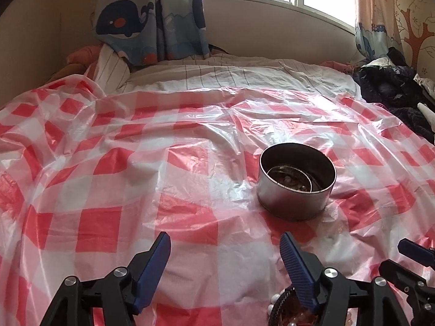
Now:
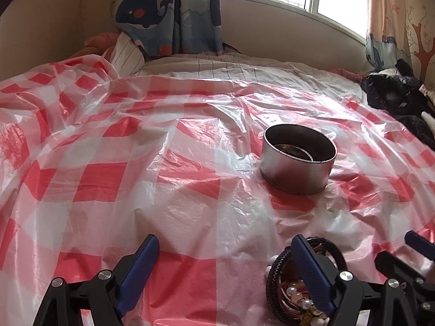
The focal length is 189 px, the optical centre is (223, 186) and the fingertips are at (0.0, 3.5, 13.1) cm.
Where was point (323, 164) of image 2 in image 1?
[322, 192]
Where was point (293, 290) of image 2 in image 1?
out of view
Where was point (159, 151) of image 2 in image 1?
[153, 196]
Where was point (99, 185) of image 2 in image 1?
[98, 234]
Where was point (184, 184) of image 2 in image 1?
[181, 234]
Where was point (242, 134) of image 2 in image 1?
[236, 156]
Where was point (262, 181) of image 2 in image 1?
[260, 211]
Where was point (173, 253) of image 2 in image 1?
[181, 309]
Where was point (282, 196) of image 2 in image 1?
[281, 226]
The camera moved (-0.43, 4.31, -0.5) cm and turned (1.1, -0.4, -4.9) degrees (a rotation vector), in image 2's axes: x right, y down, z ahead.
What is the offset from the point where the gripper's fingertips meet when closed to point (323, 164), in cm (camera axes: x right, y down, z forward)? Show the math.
Match in image 1: (322, 192)
Lens distortion: too large to triangulate
Estimated depth ≈ 18.2 cm
Right of the camera ≈ 10.7 cm
Down from the camera ≈ -2.3 cm
From the fingertips = (right, down, depth) − fingertips = (10.7, -2.3, 18.2) − (0.0, 3.5, 13.1) = (10.7, -5.8, 5.1) cm
Between the fingers? no
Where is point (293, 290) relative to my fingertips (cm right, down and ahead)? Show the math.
Match in image 1: out of view, so can't triangulate
Estimated depth ≈ 11.4 cm
Right of the camera ≈ 5.0 cm
Down from the camera ≈ 7.5 cm
From the fingertips = (right, down, depth) − fingertips = (5.0, 7.5, 11.4) − (0.0, 3.5, 13.1) = (5.0, 4.0, -1.7) cm
Between the fingers? no
